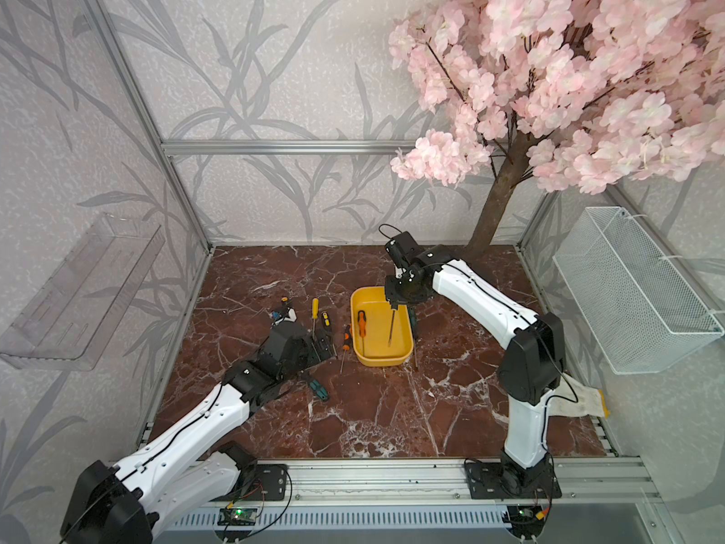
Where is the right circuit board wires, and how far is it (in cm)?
(526, 521), 73.0 cm
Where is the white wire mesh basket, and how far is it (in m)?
(634, 298), 0.643 m
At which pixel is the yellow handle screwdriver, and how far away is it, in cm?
(315, 304), 104.7 cm
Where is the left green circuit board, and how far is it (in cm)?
(239, 517), 71.3 cm
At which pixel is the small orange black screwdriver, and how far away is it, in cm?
(347, 330), 98.5 cm
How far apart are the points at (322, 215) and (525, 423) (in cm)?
86.0
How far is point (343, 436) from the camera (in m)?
0.814
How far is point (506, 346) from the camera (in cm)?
52.9
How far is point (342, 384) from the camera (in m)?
0.902
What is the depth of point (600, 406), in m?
0.855
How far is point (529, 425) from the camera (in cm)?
57.7
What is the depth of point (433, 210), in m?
1.169
